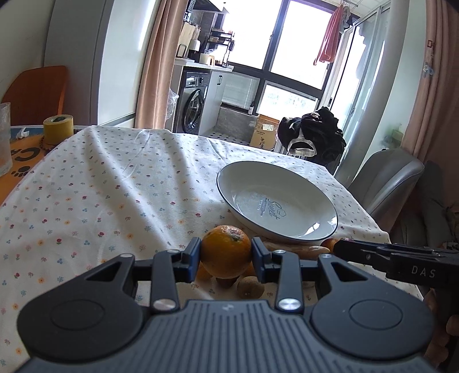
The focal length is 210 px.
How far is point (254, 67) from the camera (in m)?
2.51
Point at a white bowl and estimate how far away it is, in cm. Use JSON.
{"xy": [270, 198], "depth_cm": 37.6}
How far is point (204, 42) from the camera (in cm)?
235.5
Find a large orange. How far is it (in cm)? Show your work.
Position in the image: (225, 246)
Edge pixels: (226, 225), (226, 278)
Span in the image = 278 - 225 = 53 px
Physical span ~ 3.5 cm
Distance from the camera = focal length * physical span / span in the image = 210 * 3.5 / 53 = 13.9 cm
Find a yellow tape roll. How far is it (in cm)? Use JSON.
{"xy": [58, 127], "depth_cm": 35.3}
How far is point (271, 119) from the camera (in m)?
2.60
